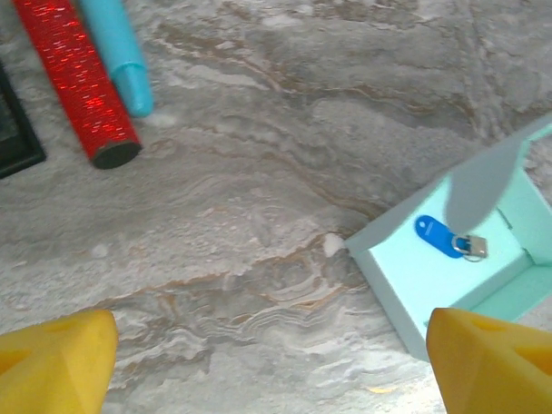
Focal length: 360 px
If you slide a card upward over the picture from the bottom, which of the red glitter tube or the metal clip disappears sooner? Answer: The metal clip.
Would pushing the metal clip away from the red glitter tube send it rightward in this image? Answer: Yes.
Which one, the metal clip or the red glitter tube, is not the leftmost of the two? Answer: The metal clip.
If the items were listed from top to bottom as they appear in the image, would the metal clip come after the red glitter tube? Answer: Yes.
